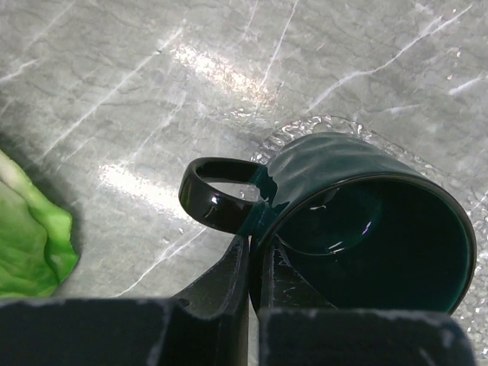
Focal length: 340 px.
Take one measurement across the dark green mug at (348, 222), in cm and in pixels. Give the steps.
Physical size ~ 12.1 cm
Edges: (187, 169), (474, 264)
Apparent size = sqrt((474 - 187)**2 + (264 - 169)**2) = 302 px
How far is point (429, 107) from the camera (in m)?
0.237
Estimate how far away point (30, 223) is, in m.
0.214
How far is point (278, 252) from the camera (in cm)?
11.8
